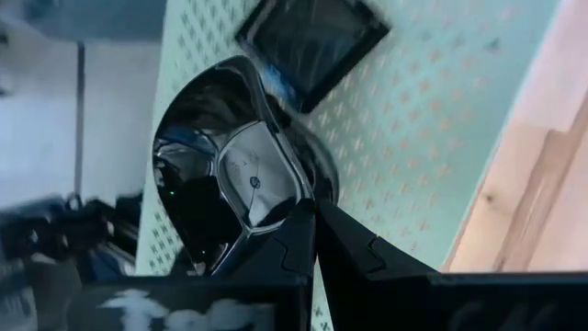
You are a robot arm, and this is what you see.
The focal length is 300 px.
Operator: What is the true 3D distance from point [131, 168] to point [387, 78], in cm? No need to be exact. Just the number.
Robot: 184
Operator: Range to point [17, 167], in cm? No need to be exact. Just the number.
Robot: 224
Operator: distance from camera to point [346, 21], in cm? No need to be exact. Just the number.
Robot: 16
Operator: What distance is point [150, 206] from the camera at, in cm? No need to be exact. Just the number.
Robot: 26
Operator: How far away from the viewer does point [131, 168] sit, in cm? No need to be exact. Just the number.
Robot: 172
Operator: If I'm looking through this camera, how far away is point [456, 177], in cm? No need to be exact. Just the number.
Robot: 16
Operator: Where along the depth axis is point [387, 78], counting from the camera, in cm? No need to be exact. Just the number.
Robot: 17
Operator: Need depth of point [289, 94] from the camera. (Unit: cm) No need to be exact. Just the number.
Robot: 18
